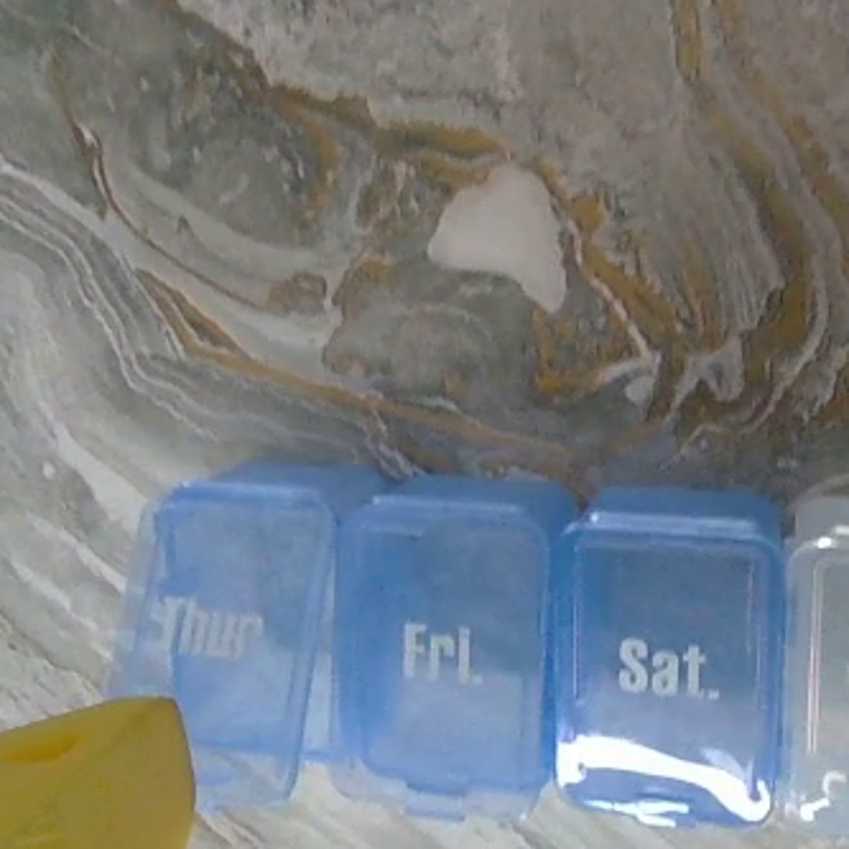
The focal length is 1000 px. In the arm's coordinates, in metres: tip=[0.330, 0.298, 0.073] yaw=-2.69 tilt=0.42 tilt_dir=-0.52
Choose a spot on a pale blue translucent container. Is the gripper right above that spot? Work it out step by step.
Pale blue translucent container: at (457, 643)
Spot straight below the gripper: (608, 620)
Offset right in the image ≈ -0.020 m
Offset up in the image ≈ -0.004 m
Image right, in the arm's axes = (cos(yaw), sin(yaw)) = (cos(-2.69), sin(-2.69)) = (-0.900, -0.436)
Image up, in the arm's axes = (-sin(yaw), cos(yaw)) = (0.436, -0.900)
Move = offset right · image right + offset up · image up = -0.020 · (-0.900, -0.436) + (-0.004) · (0.436, -0.900) = (0.016, 0.012) m
New position = tip + move = (0.330, 0.298) + (0.016, 0.012) = (0.346, 0.310) m
Distance to move = √(0.016² + 0.012²) = 0.02000 m
Lined up (within 0.02 m)? 0.02000 ≥ 0.02, so no
